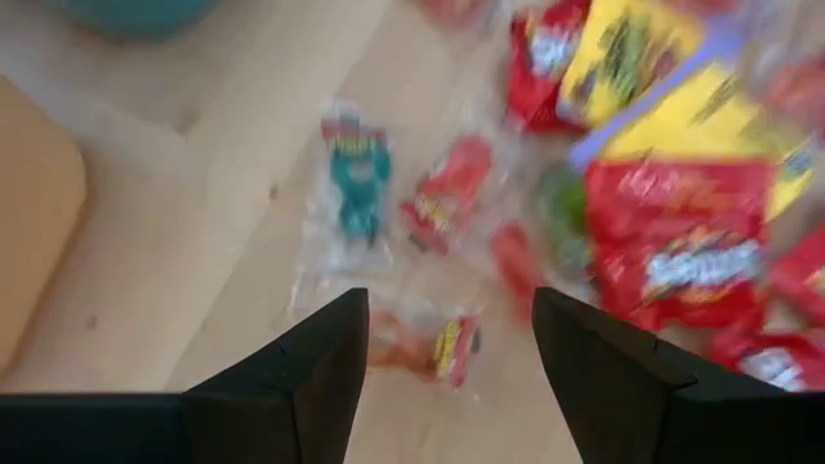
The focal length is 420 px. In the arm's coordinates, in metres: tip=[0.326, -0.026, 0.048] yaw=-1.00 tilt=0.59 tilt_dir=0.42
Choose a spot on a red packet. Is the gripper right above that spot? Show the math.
Red packet: at (674, 212)
Going straight down, the gripper lands at: (428, 318)
Error right in the image: about 0.097 m
Error up in the image: about 0.040 m
Image right, in the arm's axes = (cos(yaw), sin(yaw)) = (cos(-1.00), sin(-1.00)) = (0.540, -0.841)
Image up, in the arm's axes = (-sin(yaw), cos(yaw)) = (0.841, 0.540)
Move = error right * image right + error up * image up = 0.097 * (0.540, -0.841) + 0.040 * (0.841, 0.540) = (0.086, -0.060) m
New position = tip + move = (0.326, -0.026) + (0.086, -0.060) = (0.412, -0.086) m
Length of the move = sqrt(0.086^2 + (-0.060)^2) = 0.105 m
Lined up (within 0.02 m)? 0.105 >= 0.02, so no
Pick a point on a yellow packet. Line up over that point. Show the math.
Yellow packet: at (640, 36)
Going straight down, the gripper lands at: (428, 318)
Error right in the image: about 0.093 m
Error up in the image: about 0.120 m
Image right, in the arm's axes = (cos(yaw), sin(yaw)) = (cos(-1.00), sin(-1.00)) = (0.540, -0.841)
Image up, in the arm's axes = (-sin(yaw), cos(yaw)) = (0.841, 0.540)
Move = error right * image right + error up * image up = 0.093 * (0.540, -0.841) + 0.120 * (0.841, 0.540) = (0.151, -0.013) m
New position = tip + move = (0.326, -0.026) + (0.151, -0.013) = (0.477, -0.039) m
Length of the move = sqrt(0.151^2 + (-0.013)^2) = 0.152 m
Lined up to begin with (within 0.02 m)? 0.152 >= 0.02, so no
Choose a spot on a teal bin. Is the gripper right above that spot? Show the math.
Teal bin: at (145, 19)
Going straight down, the gripper lands at: (428, 318)
Error right in the image: about -0.117 m
Error up in the image: about 0.119 m
Image right, in the arm's axes = (cos(yaw), sin(yaw)) = (cos(-1.00), sin(-1.00)) = (0.540, -0.841)
Image up, in the arm's axes = (-sin(yaw), cos(yaw)) = (0.841, 0.540)
Move = error right * image right + error up * image up = -0.117 * (0.540, -0.841) + 0.119 * (0.841, 0.540) = (0.037, 0.163) m
New position = tip + move = (0.326, -0.026) + (0.037, 0.163) = (0.363, 0.137) m
Length of the move = sqrt(0.037^2 + 0.163^2) = 0.167 m
Lined up (within 0.02 m)? 0.167 >= 0.02, so no
